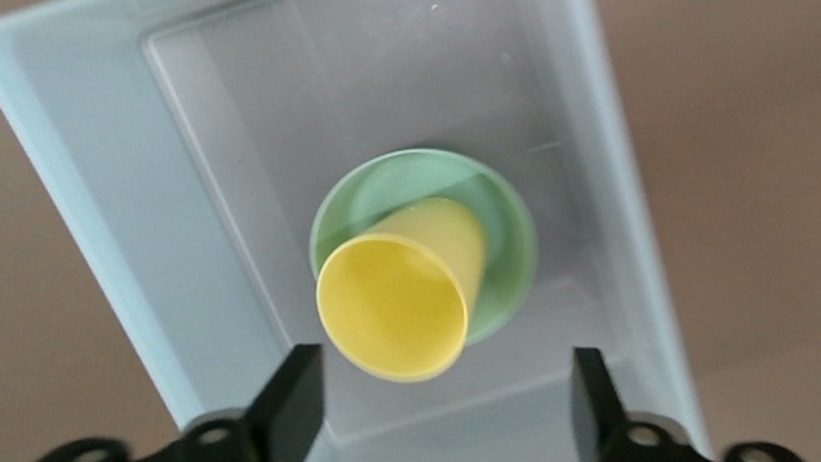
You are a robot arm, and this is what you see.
Looking at the image, how far left or right of the fingertips is the cup? Tell me briefly.
Answer: Probably 3.4 centimetres to the left.
What's the approach distance from the fingertips to the cup? Tell me briefly.
Answer: Approx. 13.1 centimetres.
